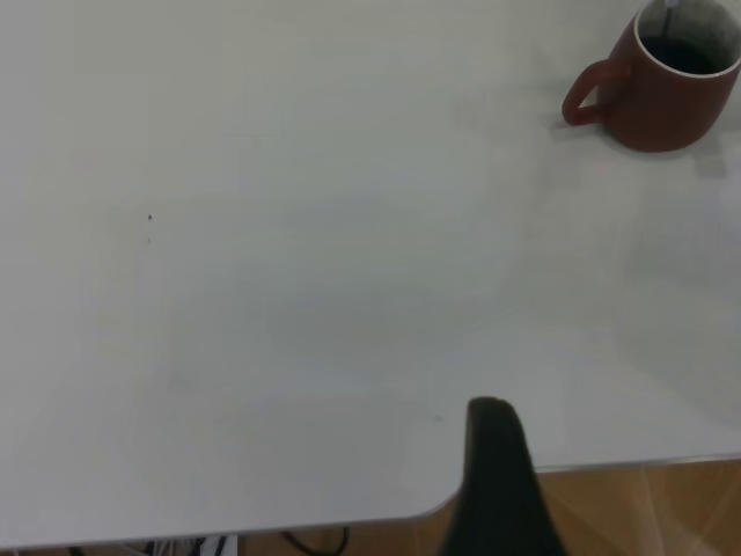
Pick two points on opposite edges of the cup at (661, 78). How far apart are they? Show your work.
Real size ≈ 9.7 cm
Endpoints: (620, 40), (711, 125)
Size in the image = √((711 - 620)² + (125 - 40)²) = 125 px
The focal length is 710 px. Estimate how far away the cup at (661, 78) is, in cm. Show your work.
Distance from the camera = focal length × real size / size in the image = 710 × 9.7 / 125 = 55.1 cm
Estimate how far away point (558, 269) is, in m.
0.526
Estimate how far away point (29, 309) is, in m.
0.511
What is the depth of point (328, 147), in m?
0.576
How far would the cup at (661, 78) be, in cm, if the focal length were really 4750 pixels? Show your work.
Distance from the camera = focal length × real size / size in the image = 4750 × 9.7 / 125 = 368.6 cm
